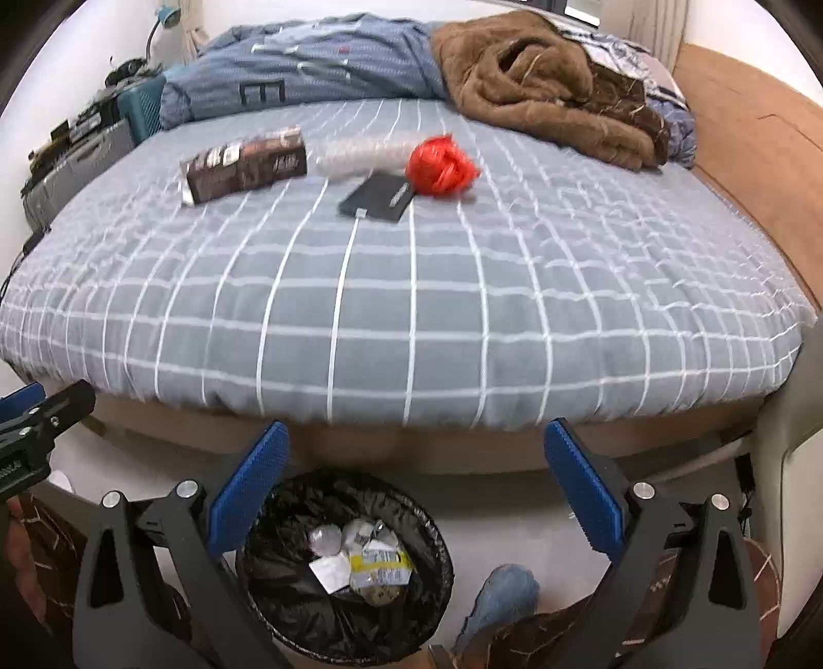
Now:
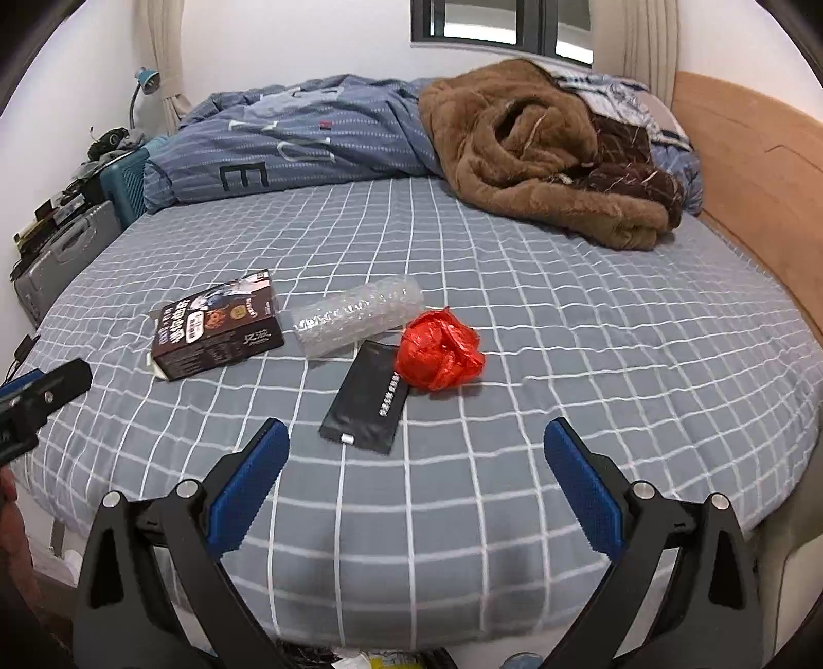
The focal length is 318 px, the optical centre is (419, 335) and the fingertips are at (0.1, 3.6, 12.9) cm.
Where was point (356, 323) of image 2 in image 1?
[372, 154]
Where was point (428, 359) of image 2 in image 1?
[432, 165]
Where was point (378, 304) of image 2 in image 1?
[392, 143]
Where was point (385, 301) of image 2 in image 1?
[397, 144]
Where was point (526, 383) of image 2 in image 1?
[514, 205]
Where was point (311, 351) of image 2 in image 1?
[332, 172]
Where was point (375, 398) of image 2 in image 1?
[386, 196]
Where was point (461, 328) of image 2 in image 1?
[460, 151]
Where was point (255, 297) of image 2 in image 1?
[288, 138]
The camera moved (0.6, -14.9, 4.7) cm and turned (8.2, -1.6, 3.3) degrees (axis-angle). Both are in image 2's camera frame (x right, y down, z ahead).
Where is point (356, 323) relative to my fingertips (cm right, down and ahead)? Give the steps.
Same point in image 1: (372, 154)
Lens distortion: too large to triangulate
Estimated depth ≈ 30.4 cm
Right of the camera = (x - centre x) * depth / focal length = (356 - 419) * 30.4 / 318 = -6.0 cm
Down from the camera = (y - centre y) * depth / focal length = (323 - 335) * 30.4 / 318 = -1.1 cm
From the fingertips = (right, down, depth) - fingertips = (-6.0, -1.1, 30.4) - (0.1, 3.6, 12.9) = (-6.1, -4.7, 17.5) cm
Is that point where the fingertips would close? no
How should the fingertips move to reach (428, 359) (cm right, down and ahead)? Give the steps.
Same point in image 1: (432, 165)
Lens distortion: too large to triangulate
Estimated depth ≈ 25.4 cm
Right of the camera = (x - centre x) * depth / focal length = (428 - 419) * 25.4 / 318 = 0.7 cm
Down from the camera = (y - centre y) * depth / focal length = (359 - 335) * 25.4 / 318 = 1.9 cm
From the fingertips = (right, down, depth) - fingertips = (0.7, 1.9, 25.4) - (0.1, 3.6, 12.9) = (0.6, -1.7, 12.5) cm
Is that point where the fingertips would close? no
